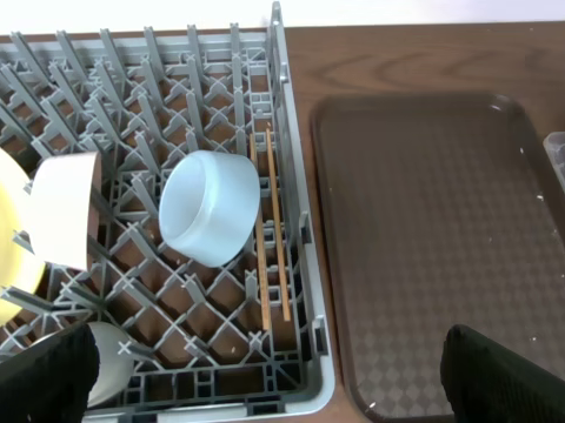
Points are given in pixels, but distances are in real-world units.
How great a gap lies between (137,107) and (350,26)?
1.167 ft

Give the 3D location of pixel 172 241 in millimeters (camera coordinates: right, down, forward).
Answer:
(-102, 28, 350)

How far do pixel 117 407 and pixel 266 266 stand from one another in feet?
0.644

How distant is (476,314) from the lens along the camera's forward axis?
0.425 m

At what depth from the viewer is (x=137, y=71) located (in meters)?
0.528

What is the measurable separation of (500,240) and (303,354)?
0.903 feet

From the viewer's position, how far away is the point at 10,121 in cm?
44.6

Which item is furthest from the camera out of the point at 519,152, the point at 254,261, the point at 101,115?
the point at 519,152

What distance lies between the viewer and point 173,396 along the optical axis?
0.358 meters

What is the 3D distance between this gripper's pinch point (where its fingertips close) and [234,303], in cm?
32.1

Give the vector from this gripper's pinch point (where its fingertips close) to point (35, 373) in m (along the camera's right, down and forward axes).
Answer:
(-0.043, -0.002, -0.023)

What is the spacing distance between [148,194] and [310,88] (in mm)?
287

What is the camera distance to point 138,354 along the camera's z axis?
323 mm

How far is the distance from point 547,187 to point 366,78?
27.9 centimetres

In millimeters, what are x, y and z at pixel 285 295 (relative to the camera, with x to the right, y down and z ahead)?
(2, 88, 400)

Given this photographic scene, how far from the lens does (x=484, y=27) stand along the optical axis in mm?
626

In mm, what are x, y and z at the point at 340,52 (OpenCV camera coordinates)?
(88, -243, 586)

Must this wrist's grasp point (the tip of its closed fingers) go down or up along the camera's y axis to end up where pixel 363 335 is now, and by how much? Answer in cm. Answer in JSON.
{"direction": "down", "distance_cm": 9.7}

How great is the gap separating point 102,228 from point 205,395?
218mm

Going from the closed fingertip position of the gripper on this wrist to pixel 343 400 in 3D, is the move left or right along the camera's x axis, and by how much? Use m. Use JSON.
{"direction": "right", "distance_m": 0.065}

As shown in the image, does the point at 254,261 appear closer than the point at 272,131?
Yes

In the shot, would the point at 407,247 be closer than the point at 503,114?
Yes

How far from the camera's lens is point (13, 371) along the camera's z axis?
0.067 m

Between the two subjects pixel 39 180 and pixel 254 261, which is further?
pixel 254 261

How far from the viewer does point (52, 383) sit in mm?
77

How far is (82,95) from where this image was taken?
1.657 feet

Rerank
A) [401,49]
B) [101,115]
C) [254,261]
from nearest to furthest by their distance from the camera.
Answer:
1. [254,261]
2. [101,115]
3. [401,49]
